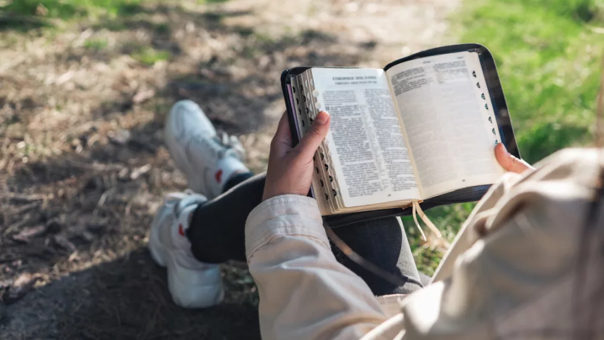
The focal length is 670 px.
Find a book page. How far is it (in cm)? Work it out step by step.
Position in the image: (447, 121)
Edge pixels: (430, 57), (464, 187)
Size in pixels = √((464 − 430)² + (187 − 57)²) = 134 px
Real size ≈ 16.5 cm
Depth = focal length × real size ÷ size in pixels = 670 × 16.5 ÷ 134 = 82.5 cm
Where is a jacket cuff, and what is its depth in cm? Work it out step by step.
Position in the image: (284, 221)
Edge pixels: (245, 229), (320, 214)
Size in pixels = √((320 − 245)² + (229 − 214)²) = 76 px
Real size ≈ 8.0 cm
Depth = focal length × real size ÷ size in pixels = 670 × 8.0 ÷ 76 = 70.5 cm
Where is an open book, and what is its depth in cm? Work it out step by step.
Position in the image: (403, 129)
Edge pixels: (295, 140), (508, 116)
Size in pixels = √((508 − 295)² + (140 − 116)²) = 214 px
Real size ≈ 25.9 cm
Depth = focal length × real size ÷ size in pixels = 670 × 25.9 ÷ 214 = 81.1 cm
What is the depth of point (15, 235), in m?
1.005
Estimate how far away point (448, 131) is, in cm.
81.5
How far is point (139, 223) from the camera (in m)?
1.090
